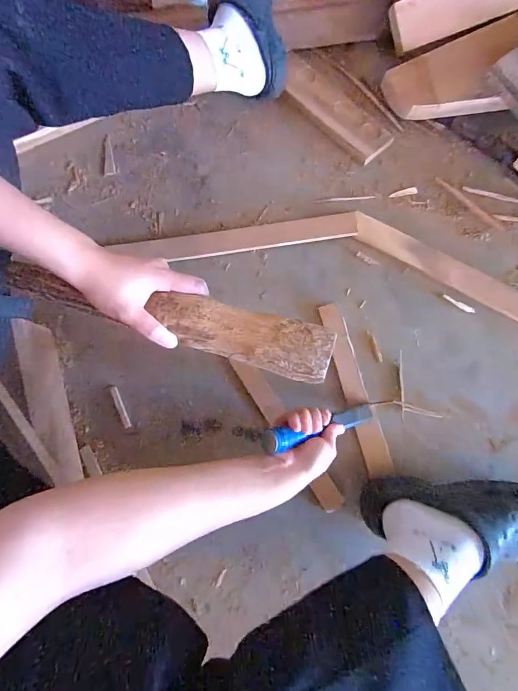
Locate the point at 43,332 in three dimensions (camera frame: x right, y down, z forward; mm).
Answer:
(-326, -23, 596)

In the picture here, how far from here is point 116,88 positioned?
51.5 centimetres

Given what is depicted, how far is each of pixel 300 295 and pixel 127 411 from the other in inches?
12.95

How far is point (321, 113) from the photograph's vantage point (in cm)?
64.6

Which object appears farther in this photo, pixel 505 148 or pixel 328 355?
pixel 505 148

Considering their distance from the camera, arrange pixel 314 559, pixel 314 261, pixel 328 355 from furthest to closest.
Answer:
pixel 314 261 → pixel 314 559 → pixel 328 355

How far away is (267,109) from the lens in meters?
0.67

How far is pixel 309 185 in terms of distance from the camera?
64.8 cm

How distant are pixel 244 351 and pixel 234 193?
392 millimetres

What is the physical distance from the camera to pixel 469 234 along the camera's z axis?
0.61m

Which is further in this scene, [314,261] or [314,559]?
[314,261]

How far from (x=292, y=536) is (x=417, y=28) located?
0.84m

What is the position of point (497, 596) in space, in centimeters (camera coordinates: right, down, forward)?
(34.6, 36.1, 55.9)

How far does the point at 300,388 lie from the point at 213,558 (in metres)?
0.27

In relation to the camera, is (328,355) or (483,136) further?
(483,136)

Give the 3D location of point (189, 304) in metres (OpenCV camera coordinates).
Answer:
(-0.071, -0.045, 0.400)

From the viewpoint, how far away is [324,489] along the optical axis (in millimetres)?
570

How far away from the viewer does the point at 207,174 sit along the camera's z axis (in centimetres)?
67.6

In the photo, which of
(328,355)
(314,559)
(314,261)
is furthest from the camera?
(314,261)

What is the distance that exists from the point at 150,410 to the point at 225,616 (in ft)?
1.00

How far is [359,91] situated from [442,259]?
0.34 meters

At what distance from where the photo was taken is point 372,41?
652mm

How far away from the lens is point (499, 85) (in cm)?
55.3
